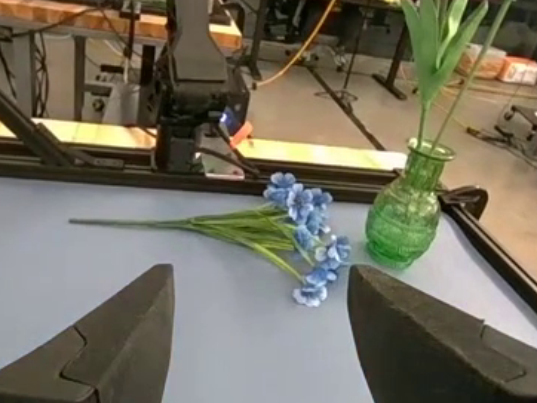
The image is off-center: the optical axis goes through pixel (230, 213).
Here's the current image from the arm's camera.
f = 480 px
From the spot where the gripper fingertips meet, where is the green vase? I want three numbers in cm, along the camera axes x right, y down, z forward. (16.9, -0.5, 38.2)
